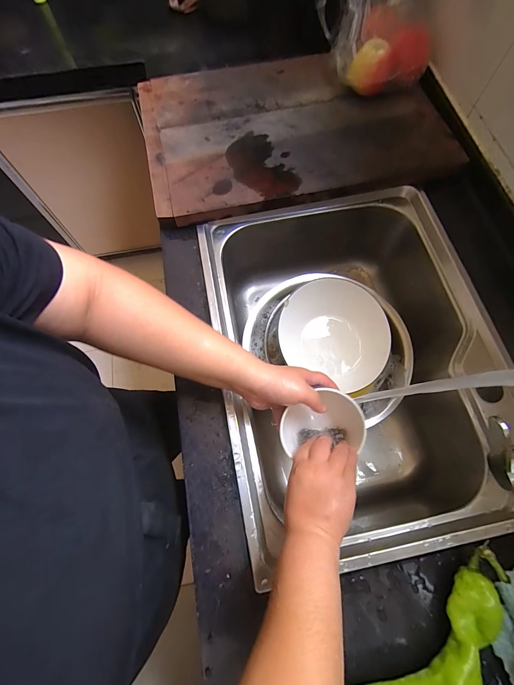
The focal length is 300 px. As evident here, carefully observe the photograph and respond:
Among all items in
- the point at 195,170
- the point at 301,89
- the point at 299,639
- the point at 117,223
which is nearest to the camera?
the point at 299,639

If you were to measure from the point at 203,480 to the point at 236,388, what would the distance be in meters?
0.15

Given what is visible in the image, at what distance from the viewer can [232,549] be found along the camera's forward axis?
38.0 cm

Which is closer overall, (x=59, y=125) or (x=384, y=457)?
(x=384, y=457)

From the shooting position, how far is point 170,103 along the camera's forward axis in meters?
0.64

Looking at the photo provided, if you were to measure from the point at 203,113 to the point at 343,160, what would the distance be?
304mm

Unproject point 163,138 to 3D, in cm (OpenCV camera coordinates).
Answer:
(-18.4, -40.1, 59.9)

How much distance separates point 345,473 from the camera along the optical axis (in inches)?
13.50

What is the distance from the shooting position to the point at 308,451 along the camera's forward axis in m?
0.37

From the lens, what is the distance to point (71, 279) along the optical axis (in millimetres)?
278

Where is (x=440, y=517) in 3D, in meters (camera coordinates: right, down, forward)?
(0.241, 0.230, 0.400)

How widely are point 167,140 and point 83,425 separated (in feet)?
1.94

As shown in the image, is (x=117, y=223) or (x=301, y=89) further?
(x=117, y=223)

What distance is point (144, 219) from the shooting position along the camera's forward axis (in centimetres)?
126.8

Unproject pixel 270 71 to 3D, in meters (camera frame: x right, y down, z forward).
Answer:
(0.030, -0.598, 0.673)

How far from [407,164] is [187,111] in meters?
0.45

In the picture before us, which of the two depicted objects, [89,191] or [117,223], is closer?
[89,191]

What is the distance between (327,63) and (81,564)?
940mm

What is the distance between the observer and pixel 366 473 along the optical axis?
54.7 cm

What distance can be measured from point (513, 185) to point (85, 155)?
3.898 feet

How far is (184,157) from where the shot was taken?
0.58 metres

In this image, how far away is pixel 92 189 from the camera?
1.15m

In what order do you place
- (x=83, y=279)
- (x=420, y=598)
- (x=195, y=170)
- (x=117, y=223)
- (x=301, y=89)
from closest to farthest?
(x=83, y=279), (x=420, y=598), (x=195, y=170), (x=301, y=89), (x=117, y=223)
